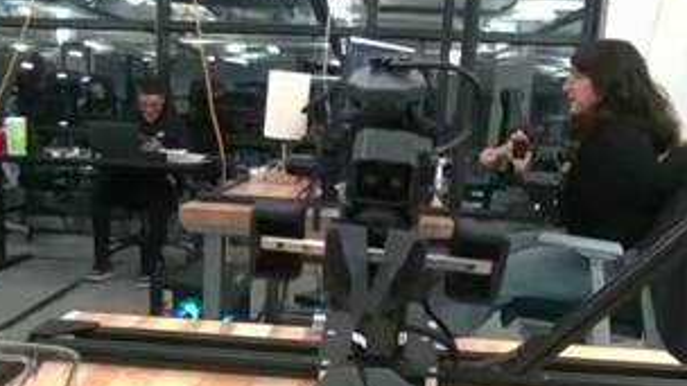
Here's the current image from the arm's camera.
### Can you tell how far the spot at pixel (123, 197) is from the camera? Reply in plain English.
The spot at pixel (123, 197) lies at roughly 3.893m from the camera.

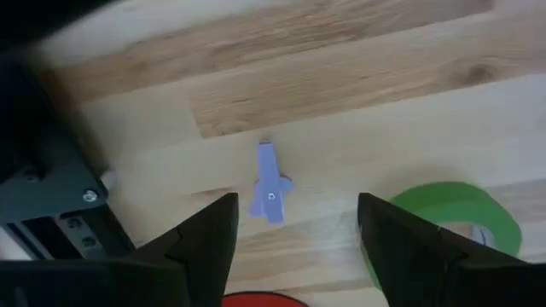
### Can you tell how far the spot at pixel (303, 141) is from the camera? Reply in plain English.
The spot at pixel (303, 141) lies at roughly 0.200m from the camera.

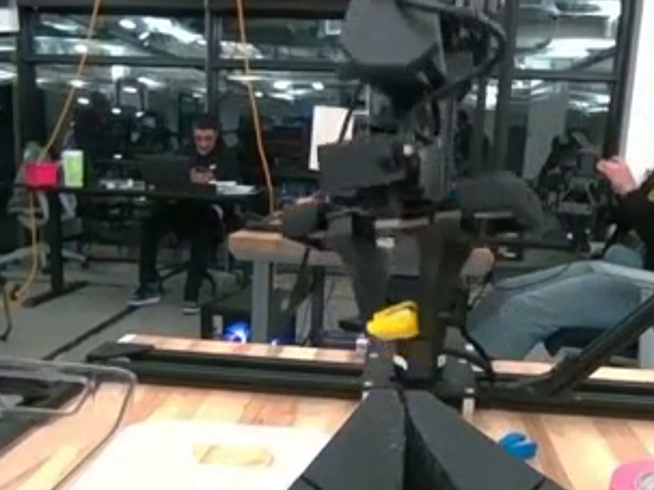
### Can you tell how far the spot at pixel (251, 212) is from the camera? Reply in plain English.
The spot at pixel (251, 212) lies at roughly 3.745m from the camera.

